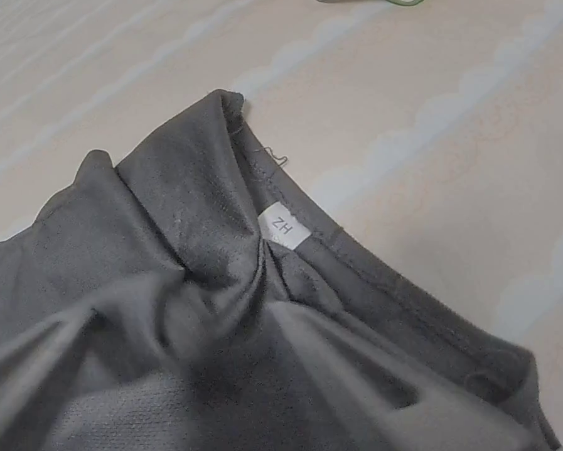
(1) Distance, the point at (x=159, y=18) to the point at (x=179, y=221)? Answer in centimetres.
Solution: 19.2 cm
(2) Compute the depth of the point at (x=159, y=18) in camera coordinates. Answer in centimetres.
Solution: 21.4 cm
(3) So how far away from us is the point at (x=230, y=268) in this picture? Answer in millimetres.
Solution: 123 mm
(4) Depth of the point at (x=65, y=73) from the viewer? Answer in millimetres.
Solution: 218 mm
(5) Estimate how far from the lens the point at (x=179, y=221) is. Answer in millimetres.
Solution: 129 mm
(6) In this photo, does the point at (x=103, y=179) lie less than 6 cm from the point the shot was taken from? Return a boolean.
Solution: False
